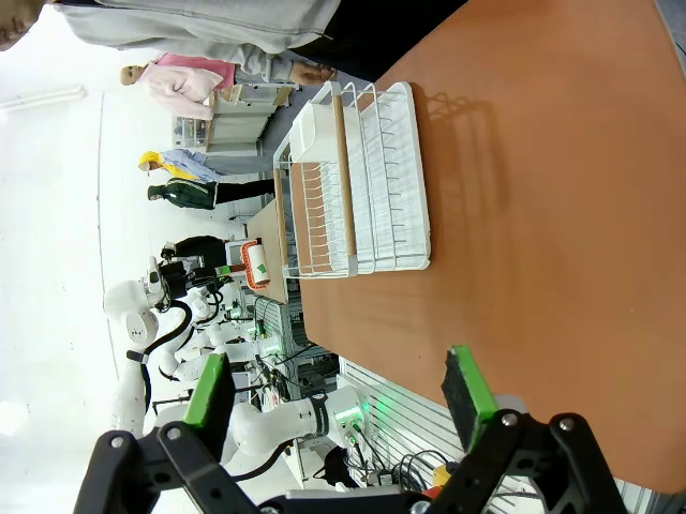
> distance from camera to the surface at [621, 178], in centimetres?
29.9 centimetres
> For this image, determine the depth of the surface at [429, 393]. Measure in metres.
0.669 metres
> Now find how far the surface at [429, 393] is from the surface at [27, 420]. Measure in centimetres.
435.9 centimetres
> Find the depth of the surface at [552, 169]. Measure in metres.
0.382 metres
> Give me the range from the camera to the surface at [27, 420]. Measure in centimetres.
286.0 centimetres
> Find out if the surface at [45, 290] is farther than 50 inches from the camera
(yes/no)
yes
